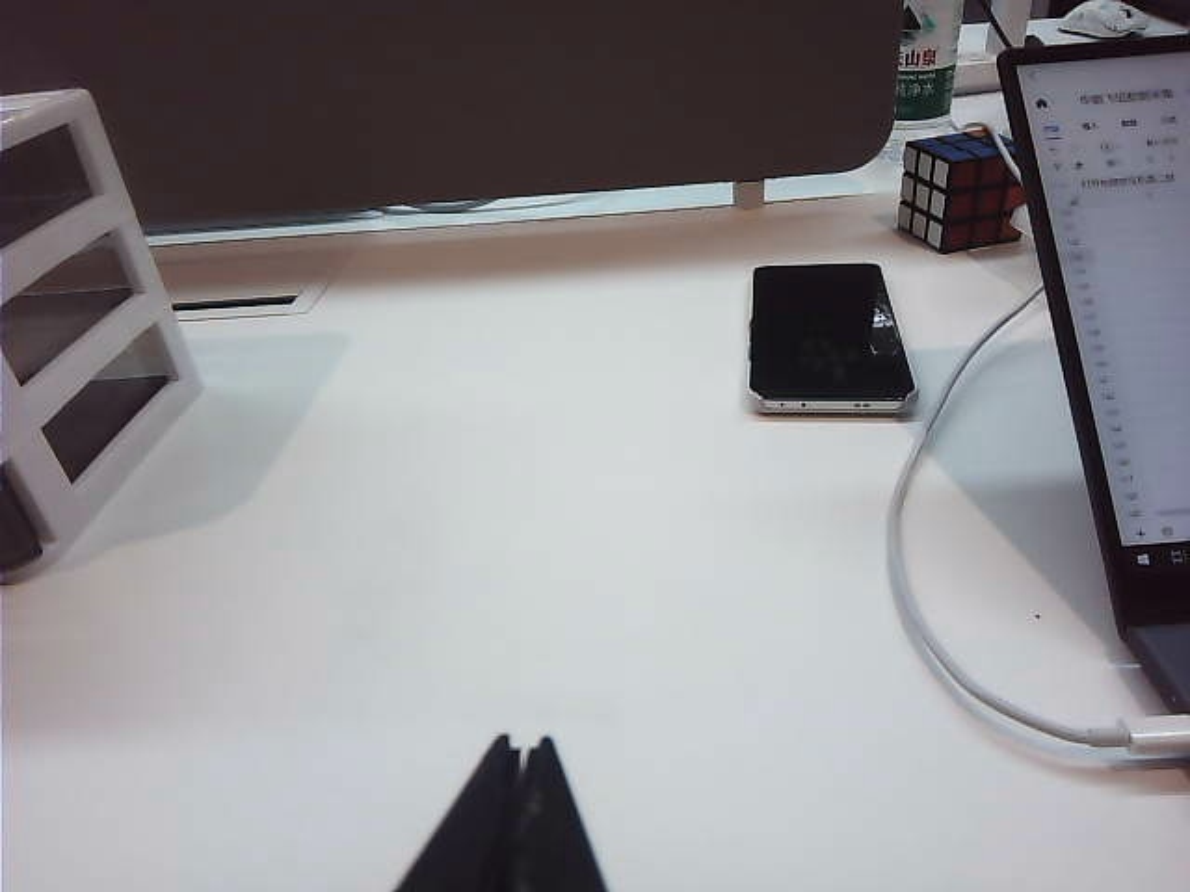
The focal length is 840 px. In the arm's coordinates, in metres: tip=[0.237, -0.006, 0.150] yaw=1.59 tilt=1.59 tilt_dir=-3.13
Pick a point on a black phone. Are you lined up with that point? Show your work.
Black phone: at (830, 337)
Spot straight below the gripper: below the image
Gap right in the image ≈ 0.113 m
Gap up in the image ≈ 0.349 m
Image right, in the arm's axes = (cos(yaw), sin(yaw)) = (cos(1.59), sin(1.59)) = (-0.019, 1.000)
Image up, in the arm's axes = (-sin(yaw), cos(yaw)) = (-1.000, -0.019)
Move = gap right × image right + gap up × image up = 0.113 × (-0.019, 1.000) + 0.349 × (-1.000, -0.019) = (-0.351, 0.106) m
Goal = tip + move = (0.237, -0.006) + (-0.351, 0.106) = (-0.114, 0.100) m
Length of the move = √((-0.351)² + 0.106²) = 0.367 m
Lined up (within 0.02 m)? 0.367 ≥ 0.02, so no
